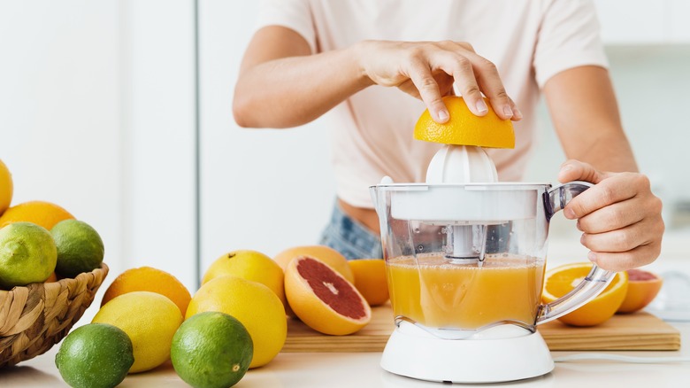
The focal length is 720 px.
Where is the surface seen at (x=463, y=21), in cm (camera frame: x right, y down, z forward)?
(27, -39, 162)

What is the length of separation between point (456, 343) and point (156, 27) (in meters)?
2.65

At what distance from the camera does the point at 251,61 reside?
149 centimetres

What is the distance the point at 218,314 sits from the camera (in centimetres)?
70

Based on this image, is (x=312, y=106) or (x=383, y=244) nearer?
(x=383, y=244)

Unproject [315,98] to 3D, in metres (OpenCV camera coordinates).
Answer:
(-0.05, -0.16, 1.21)

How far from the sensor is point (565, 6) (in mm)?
1530

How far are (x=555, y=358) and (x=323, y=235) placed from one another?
103 cm

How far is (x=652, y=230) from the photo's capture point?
841mm

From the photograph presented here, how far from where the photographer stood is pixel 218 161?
126 inches

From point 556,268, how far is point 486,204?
402mm

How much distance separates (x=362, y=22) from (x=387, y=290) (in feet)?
2.36

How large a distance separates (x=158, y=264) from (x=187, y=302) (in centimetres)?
230

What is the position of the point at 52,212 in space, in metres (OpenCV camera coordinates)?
(-0.37, 0.02, 0.90)

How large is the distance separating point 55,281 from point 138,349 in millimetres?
131

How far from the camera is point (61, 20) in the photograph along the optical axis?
269 centimetres

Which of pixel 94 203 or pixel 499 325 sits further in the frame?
pixel 94 203

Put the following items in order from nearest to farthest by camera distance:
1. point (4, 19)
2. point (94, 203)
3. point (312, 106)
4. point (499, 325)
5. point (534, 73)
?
point (499, 325)
point (312, 106)
point (534, 73)
point (4, 19)
point (94, 203)

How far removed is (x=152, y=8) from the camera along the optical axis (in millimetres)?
3055

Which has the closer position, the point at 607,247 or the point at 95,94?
the point at 607,247

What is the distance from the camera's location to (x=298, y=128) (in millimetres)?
3088

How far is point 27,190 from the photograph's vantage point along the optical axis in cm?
249

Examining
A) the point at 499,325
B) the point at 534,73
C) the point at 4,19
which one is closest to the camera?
the point at 499,325
